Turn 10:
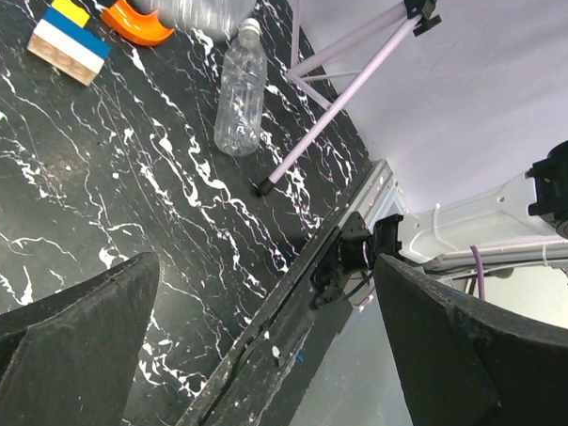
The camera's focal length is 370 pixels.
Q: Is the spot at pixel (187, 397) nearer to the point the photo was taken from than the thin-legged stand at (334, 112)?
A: Yes
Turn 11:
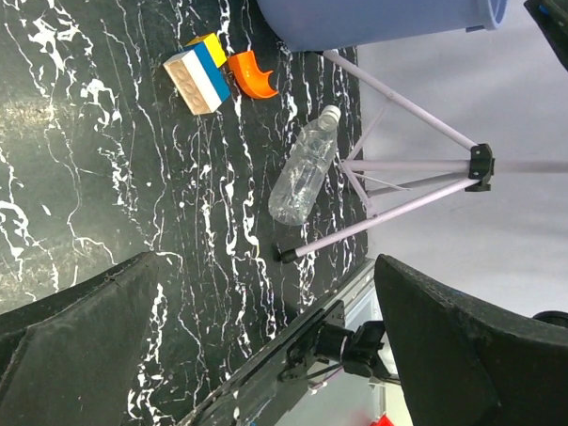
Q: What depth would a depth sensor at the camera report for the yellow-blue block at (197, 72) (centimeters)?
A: 38 centimetres
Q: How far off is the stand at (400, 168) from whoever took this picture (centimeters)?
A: 59 centimetres
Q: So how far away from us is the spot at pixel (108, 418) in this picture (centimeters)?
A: 10 centimetres
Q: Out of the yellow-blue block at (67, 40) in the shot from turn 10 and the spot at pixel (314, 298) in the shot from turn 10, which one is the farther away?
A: The spot at pixel (314, 298) in the shot from turn 10
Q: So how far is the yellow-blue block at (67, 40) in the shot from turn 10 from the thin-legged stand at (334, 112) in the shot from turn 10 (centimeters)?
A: 32 centimetres
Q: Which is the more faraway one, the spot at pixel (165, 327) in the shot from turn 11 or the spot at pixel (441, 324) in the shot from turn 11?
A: The spot at pixel (165, 327) in the shot from turn 11
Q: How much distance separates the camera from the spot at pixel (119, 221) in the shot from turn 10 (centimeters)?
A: 40 centimetres
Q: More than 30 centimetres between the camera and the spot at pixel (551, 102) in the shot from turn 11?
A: Yes
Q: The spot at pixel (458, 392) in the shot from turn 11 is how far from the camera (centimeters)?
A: 9 centimetres
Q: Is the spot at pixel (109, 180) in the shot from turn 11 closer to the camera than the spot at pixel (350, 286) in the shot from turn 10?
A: Yes
